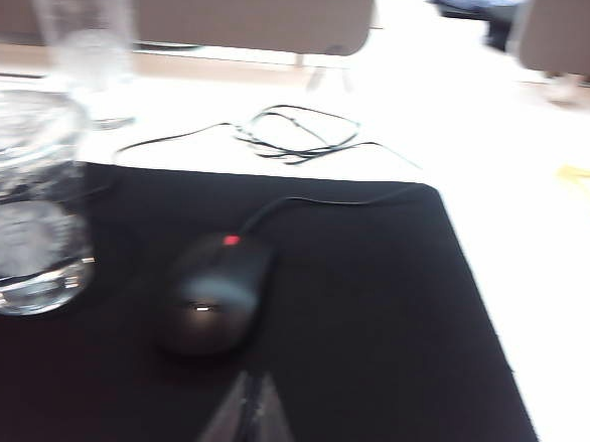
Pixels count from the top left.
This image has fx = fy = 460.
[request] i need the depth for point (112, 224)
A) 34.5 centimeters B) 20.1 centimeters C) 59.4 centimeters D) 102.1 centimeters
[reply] A)
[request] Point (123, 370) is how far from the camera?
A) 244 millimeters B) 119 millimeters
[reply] A)
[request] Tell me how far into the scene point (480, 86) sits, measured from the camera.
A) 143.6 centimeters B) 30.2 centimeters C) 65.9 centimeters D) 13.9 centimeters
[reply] C)
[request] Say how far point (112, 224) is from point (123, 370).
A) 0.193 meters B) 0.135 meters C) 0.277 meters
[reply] B)
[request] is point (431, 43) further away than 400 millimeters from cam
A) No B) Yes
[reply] B)
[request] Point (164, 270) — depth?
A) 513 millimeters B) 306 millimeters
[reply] B)
